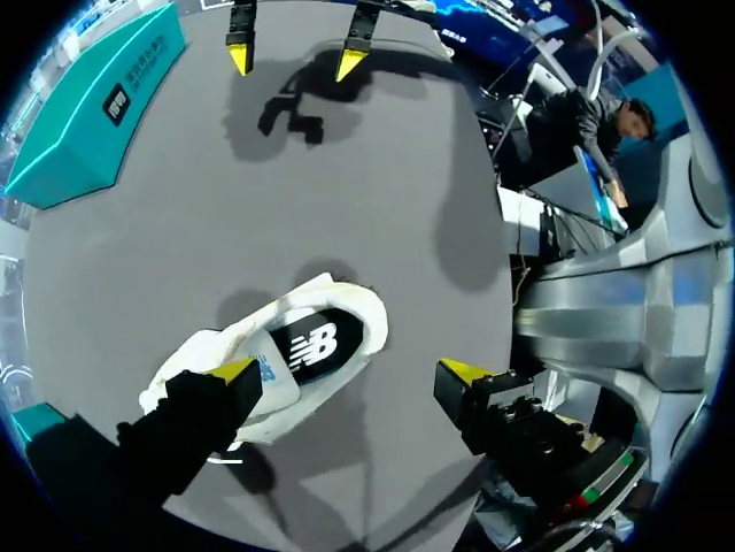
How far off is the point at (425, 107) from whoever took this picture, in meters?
About 0.331 m.

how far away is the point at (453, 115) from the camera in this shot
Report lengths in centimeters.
Estimated at 34.5 cm.

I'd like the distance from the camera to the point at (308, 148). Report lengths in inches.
Looks like 10.8 in.

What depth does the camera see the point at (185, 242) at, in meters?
About 0.226 m from the camera.

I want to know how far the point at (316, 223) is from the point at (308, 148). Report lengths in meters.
Just about 0.103 m.

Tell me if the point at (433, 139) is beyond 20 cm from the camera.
Yes.

